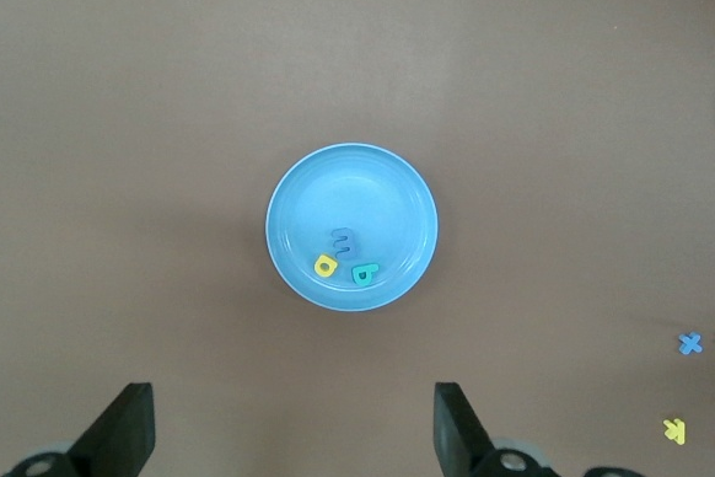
Prompt: In this image, how far are the gripper's fingertips from the blue plate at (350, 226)? In mm, please. No need to be exact. Reply in plain English.
Response: 407 mm away.

